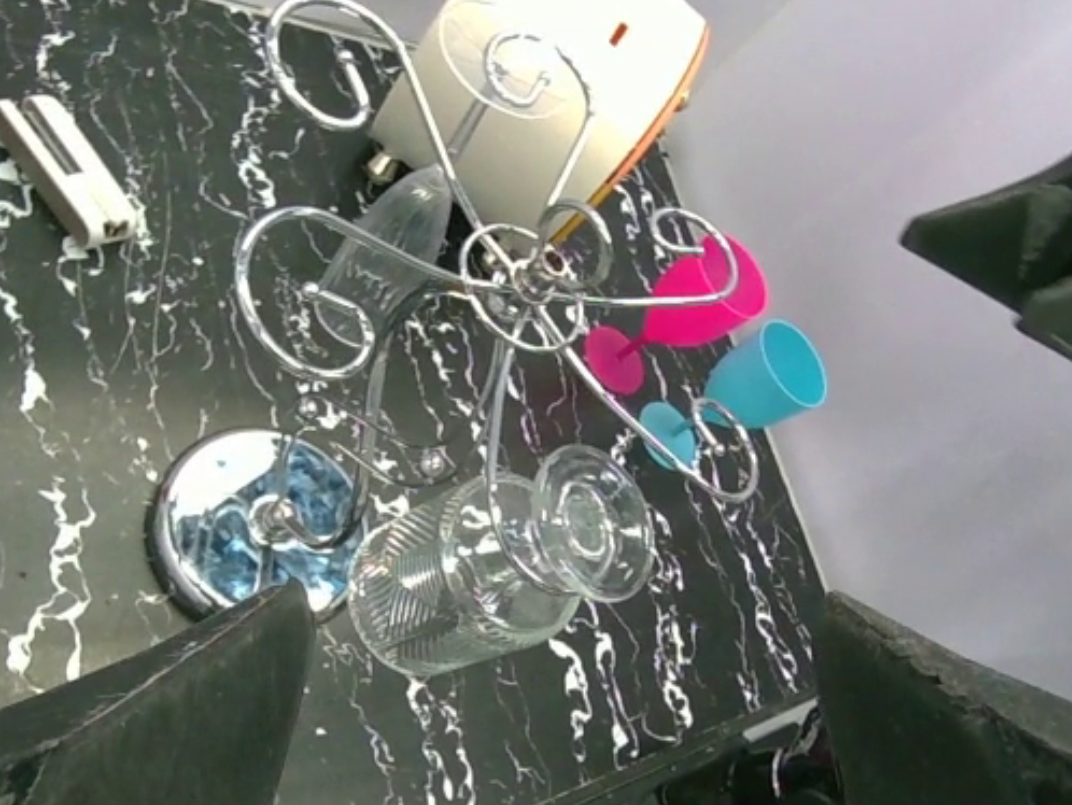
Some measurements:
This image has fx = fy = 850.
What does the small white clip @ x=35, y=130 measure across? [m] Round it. 0.05 m
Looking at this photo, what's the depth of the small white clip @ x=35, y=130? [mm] 541 mm
